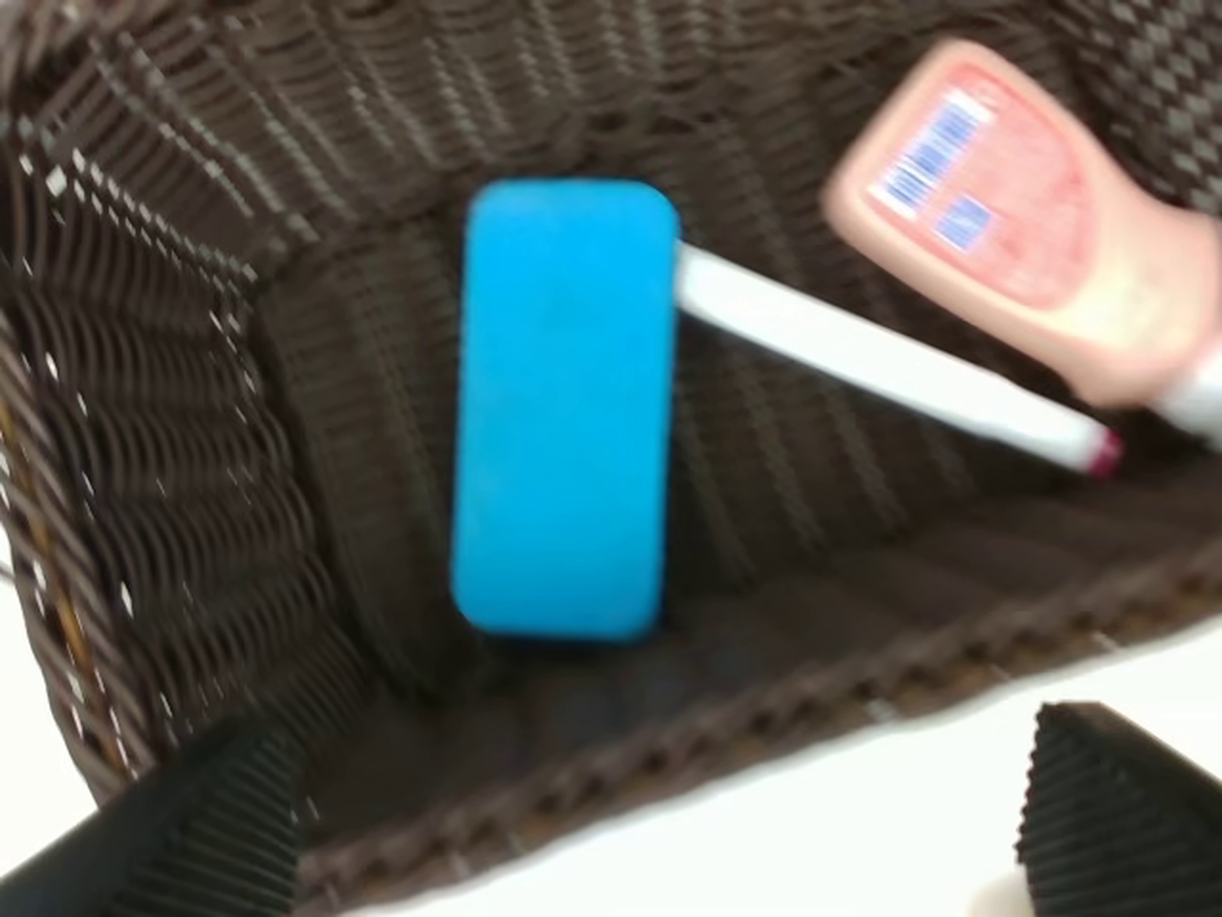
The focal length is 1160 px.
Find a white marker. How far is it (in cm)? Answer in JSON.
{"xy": [879, 362], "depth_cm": 29.5}
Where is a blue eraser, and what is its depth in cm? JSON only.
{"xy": [569, 405], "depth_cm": 28.1}
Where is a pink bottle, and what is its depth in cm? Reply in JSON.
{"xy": [1024, 209], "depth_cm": 28.2}
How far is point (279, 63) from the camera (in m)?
0.259
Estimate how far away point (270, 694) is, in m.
0.267
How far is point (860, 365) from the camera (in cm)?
29.6
